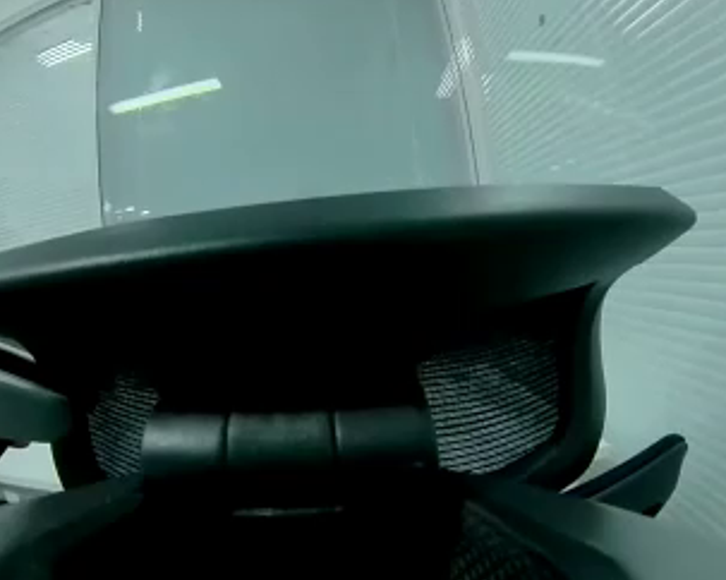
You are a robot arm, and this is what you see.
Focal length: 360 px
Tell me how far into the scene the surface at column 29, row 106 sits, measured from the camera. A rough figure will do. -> 0.97 meters
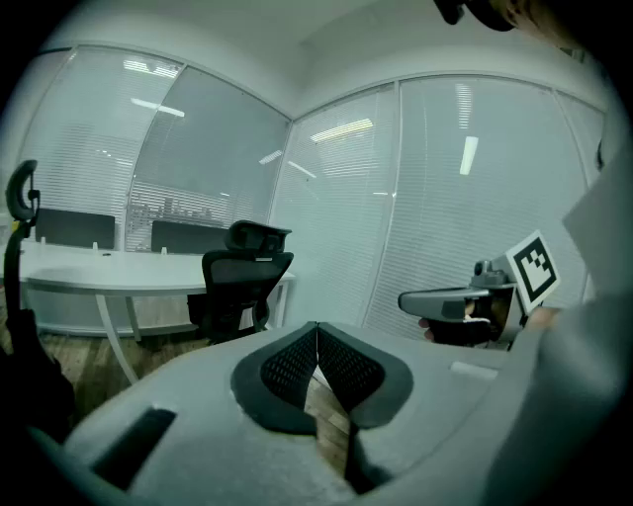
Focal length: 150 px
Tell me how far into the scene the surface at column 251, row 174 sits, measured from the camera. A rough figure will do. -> 1.28 meters
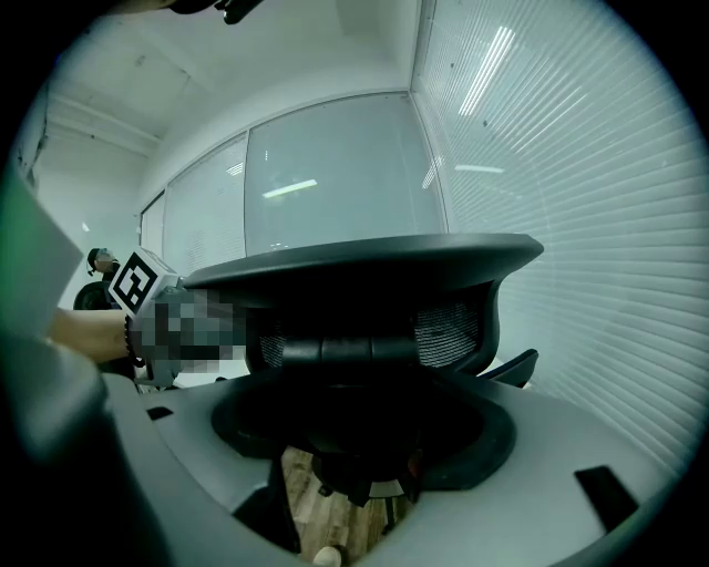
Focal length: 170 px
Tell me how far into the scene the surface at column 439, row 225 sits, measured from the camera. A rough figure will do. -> 0.86 meters
